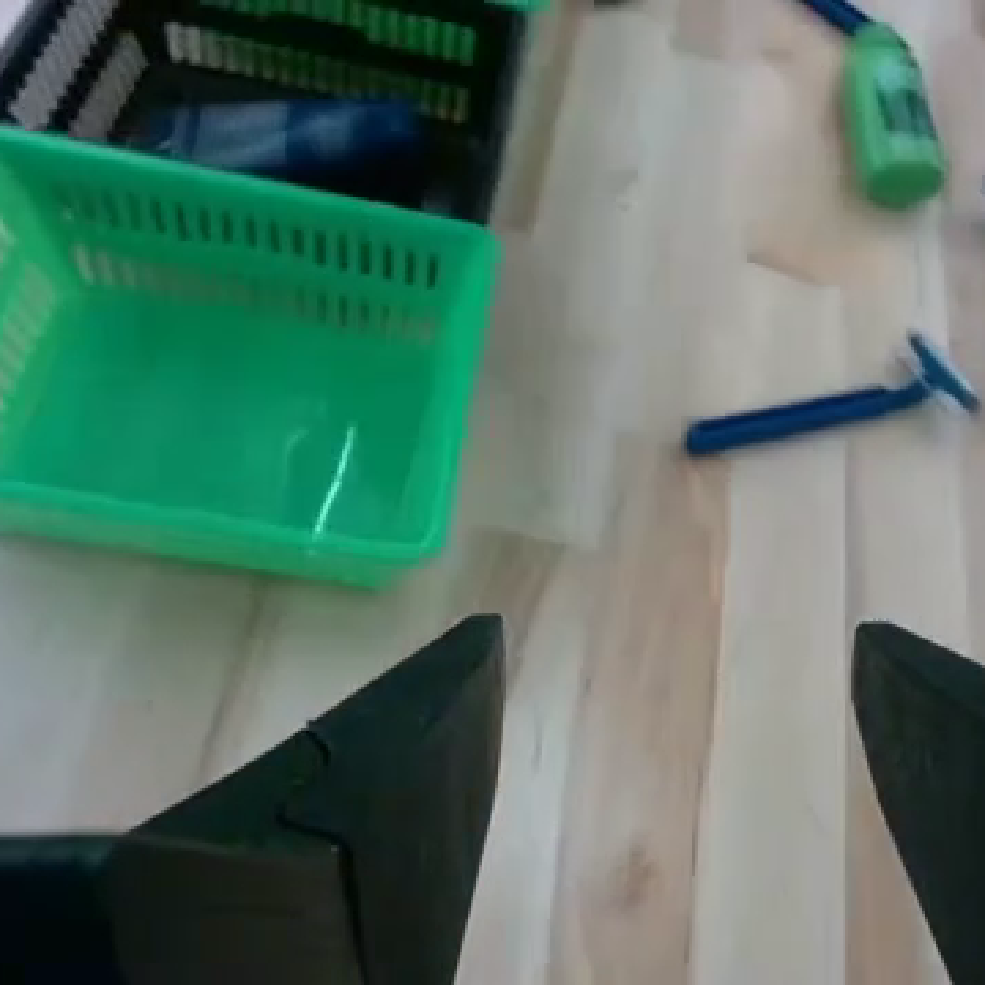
Along the gripper's forward direction, how far do the fingertips have left to the end green basket at 151,370, in centimeters? 18.8 cm
Looking at the image, how far left or right of the fingertips is the black basket at 105,58, in centimeters? left: 18.7 cm
Looking at the wrist feed, should the fingers be moved up or down to point at the black basket at 105,58? up
by how far is the bottle at 896,138 above or below the gripper axis in the wrist cam image
Answer in centimeters. up: 7.3 cm
After a 20 cm push forward along its pointing axis, is the end effector still shy of the black basket at 105,58? yes
I want to know how far the bottle at 896,138 is from the camera. Answer in centimeters. 38.1 cm
